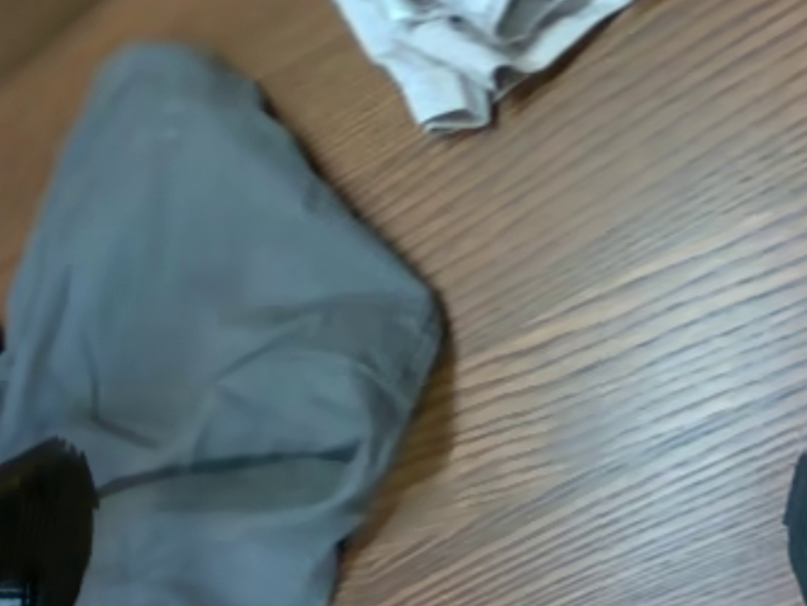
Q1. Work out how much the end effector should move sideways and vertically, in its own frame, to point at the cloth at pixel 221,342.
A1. Left by 12.8 centimeters, down by 19.4 centimeters.

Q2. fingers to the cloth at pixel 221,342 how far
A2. 38.4 centimeters.

